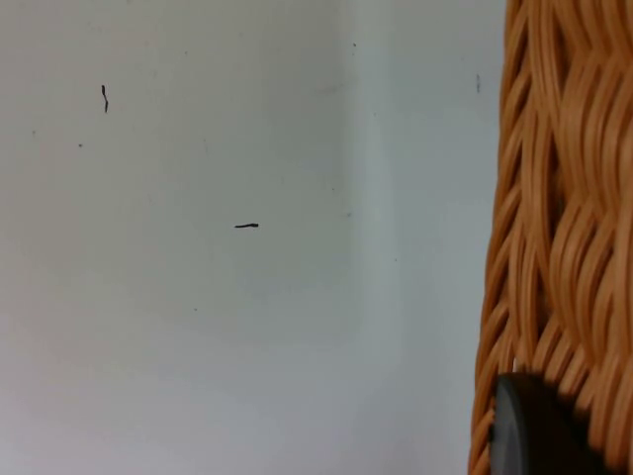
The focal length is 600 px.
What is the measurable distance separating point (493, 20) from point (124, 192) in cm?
26.6

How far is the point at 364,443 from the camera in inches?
16.11

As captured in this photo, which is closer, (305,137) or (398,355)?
(305,137)

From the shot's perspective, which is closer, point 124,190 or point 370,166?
point 124,190

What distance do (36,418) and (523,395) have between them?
0.902ft

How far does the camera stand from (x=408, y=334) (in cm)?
41.4

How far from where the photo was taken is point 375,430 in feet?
1.351

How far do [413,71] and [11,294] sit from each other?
0.873 feet

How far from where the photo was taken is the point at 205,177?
33.9cm

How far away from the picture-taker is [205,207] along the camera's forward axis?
341 millimetres

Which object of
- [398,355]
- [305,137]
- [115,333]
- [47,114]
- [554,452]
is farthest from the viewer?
[398,355]

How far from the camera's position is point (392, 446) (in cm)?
42.0

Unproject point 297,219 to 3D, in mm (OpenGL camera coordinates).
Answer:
(-14, 18, -367)

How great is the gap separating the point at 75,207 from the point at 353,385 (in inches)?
8.03

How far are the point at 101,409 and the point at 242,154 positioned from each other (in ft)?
0.524

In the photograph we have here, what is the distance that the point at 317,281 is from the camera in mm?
379

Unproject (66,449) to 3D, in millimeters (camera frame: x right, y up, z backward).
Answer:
(-135, -108, -327)

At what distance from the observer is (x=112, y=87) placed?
1.025ft

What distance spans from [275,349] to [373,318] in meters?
0.070

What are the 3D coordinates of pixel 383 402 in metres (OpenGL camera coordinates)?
(0.043, -0.104, -0.412)

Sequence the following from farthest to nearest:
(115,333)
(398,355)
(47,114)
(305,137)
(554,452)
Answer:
(398,355)
(305,137)
(115,333)
(47,114)
(554,452)

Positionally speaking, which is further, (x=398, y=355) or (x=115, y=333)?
(x=398, y=355)

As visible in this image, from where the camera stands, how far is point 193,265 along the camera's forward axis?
13.51 inches
